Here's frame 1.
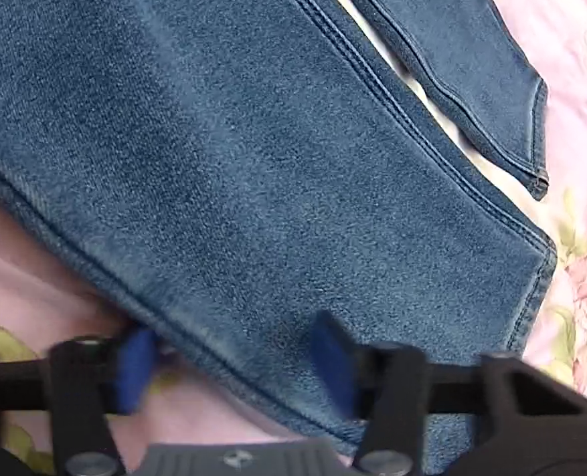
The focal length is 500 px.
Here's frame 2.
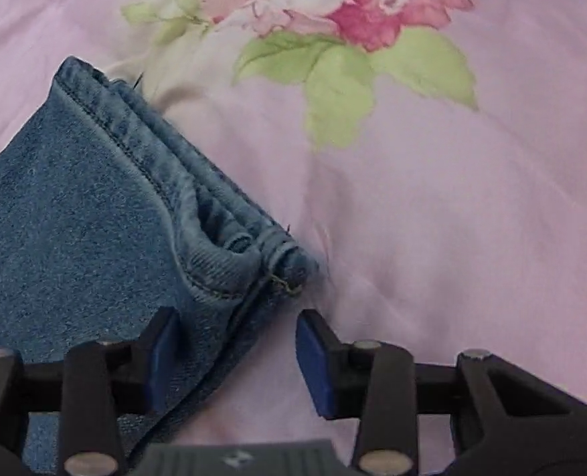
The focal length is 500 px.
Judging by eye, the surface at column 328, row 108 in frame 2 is 7.7in from the camera.
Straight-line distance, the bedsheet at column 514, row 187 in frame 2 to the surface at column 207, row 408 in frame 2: 5.1in.
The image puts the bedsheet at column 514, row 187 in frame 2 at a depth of 6.3in.
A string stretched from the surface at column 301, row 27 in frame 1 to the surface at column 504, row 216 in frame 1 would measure 6.3in.
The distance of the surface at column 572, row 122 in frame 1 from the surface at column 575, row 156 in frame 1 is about 1.8in.
